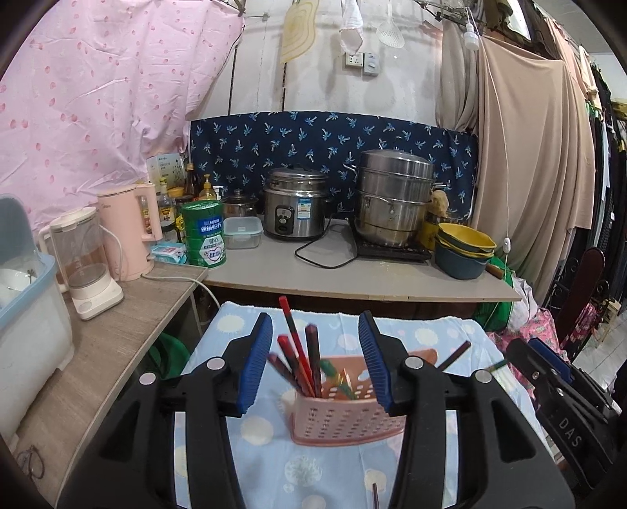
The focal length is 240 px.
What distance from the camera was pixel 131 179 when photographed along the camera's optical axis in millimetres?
683

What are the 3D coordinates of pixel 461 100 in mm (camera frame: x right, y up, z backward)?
(726, 756, -843)

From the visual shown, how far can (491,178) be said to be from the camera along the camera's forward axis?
2.853 ft

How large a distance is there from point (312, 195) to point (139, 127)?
749 mm

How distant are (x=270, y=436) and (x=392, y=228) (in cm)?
69.4

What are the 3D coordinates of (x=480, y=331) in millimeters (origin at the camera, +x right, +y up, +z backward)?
(452, -210, -516)

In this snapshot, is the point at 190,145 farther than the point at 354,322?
Yes

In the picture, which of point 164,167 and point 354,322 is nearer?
point 354,322

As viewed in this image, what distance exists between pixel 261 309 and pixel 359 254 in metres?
0.422

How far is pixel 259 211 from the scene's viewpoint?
1.096 m

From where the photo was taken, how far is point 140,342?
0.340 m

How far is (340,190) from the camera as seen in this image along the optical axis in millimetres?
1107

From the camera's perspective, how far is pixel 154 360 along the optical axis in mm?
526

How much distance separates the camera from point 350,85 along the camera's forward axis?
97.4 cm

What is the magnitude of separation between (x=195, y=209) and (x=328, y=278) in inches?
16.49

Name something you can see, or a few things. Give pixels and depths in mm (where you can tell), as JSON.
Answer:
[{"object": "rice cooker", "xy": [296, 210], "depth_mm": 838}, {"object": "pink basket", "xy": [345, 425], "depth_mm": 238}, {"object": "chopsticks", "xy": [301, 357]}]

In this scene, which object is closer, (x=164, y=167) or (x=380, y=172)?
(x=380, y=172)

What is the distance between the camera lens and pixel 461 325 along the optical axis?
540 mm
